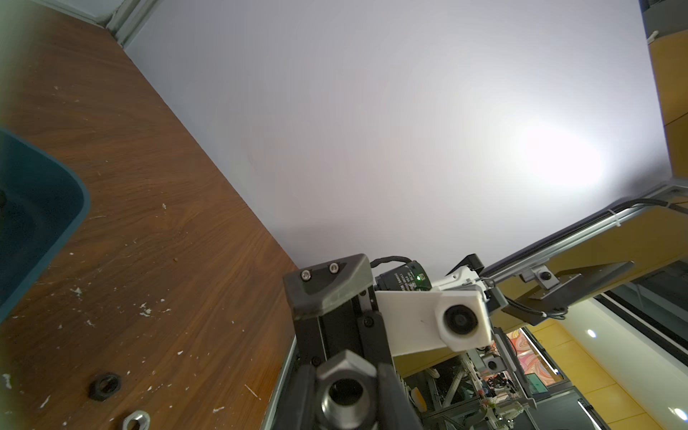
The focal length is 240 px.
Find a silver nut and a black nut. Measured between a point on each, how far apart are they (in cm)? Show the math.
Silver nut: at (347, 360), depth ≈ 8.4 cm
Black nut: at (106, 386), depth ≈ 24.3 cm
Gap in the image plane ≈ 26.3 cm
Depth gap = 24.3 − 8.4 = 15.9 cm
Total distance = √(gap in the image plane² + depth gap²) = √(26.3² + 15.9²) = 30.7 cm
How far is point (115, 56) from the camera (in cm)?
51.6
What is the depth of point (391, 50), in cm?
52.4
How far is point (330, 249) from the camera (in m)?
0.69
